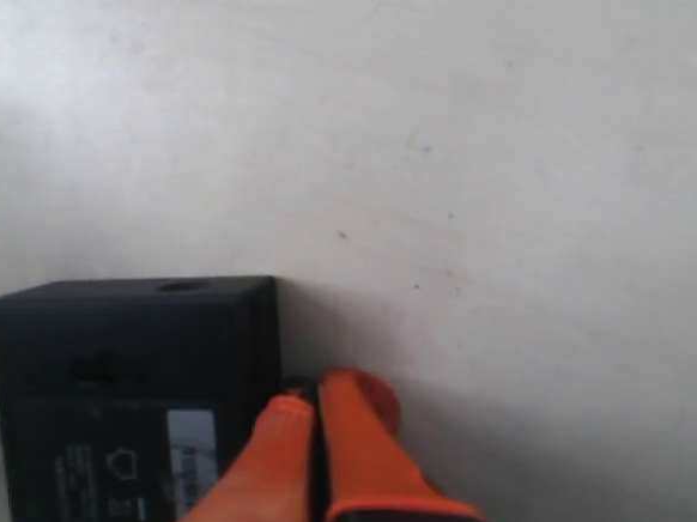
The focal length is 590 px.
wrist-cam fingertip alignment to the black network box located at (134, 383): Left 36 millimeters, up 12 millimeters.
